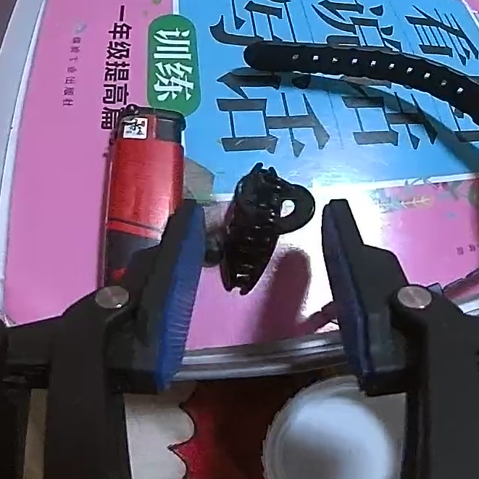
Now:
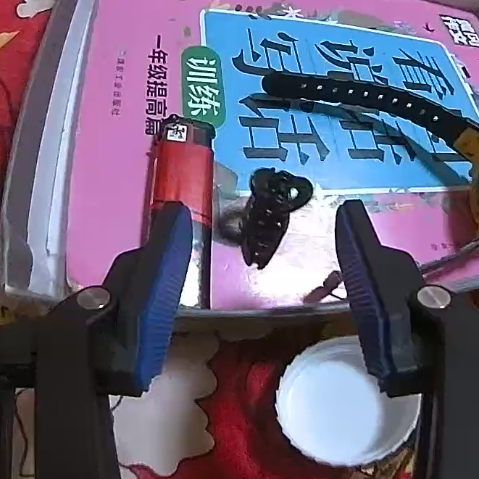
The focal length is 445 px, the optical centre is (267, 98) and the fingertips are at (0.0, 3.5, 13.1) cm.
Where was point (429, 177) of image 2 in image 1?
[453, 163]
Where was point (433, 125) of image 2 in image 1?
[457, 98]
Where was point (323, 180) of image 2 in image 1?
[323, 175]
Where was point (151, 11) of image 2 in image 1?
out of view
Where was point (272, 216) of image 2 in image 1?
[262, 231]
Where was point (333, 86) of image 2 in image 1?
[333, 55]
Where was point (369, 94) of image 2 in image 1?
[377, 63]
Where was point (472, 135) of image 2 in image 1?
out of view
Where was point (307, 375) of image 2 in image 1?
[304, 420]
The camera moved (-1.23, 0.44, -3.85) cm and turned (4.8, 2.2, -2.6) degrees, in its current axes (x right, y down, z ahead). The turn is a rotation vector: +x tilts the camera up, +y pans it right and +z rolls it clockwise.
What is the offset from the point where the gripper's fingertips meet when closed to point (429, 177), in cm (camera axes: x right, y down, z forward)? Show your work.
Same point in image 1: (453, 163)
Lens distortion: large, but it has little effect on this depth
Corrected for the turn = (453, 163) rotated by (-4.8, -2.2, 2.6) degrees = (432, 208)
Disparity in y = 208 - 177 = 31 px
Pixels from centre = 208 - 98 = 110 px
Depth = (focal length × move down - pixels from centre × move ahead) / disparity = (445 × 0.44 - 110 × (-3.85)) / 31 = (195.8 - (-423.5)) / 31 = 619.3 / 31 = 20.0 cm
Right of the camera ≈ 7.7 cm
Down from the camera ≈ 3.8 cm
Offset = (right, down, depth) - fingertips = (7.7, 3.8, 20.0) - (0.0, 3.5, 13.1) = (7.7, 0.3, 6.9) cm
If I closed now, would that point be between the fingertips? no
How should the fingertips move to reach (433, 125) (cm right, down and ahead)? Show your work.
Same point in image 1: (457, 98)
Lens distortion: large, but it has little effect on this depth
Corrected for the turn = (457, 98) rotated by (-4.8, -2.2, 2.6) degrees = (437, 143)
Disparity in y = 143 - 125 = 18 px
Pixels from centre = 143 - 98 = 45 px
Depth = (focal length × move down - pixels from centre × move ahead) / disparity = (445 × 0.44 - 45 × (-3.85)) / 18 = (195.8 - (-173.25)) / 18 = 369.05 / 18 = 20.5 cm
Right of the camera ≈ 8.1 cm
Down from the camera ≈ 1.3 cm
Offset = (right, down, depth) - fingertips = (8.1, 1.3, 20.5) - (0.0, 3.5, 13.1) = (8.1, -2.2, 7.4) cm
If I closed now, would that point be between the fingertips? no
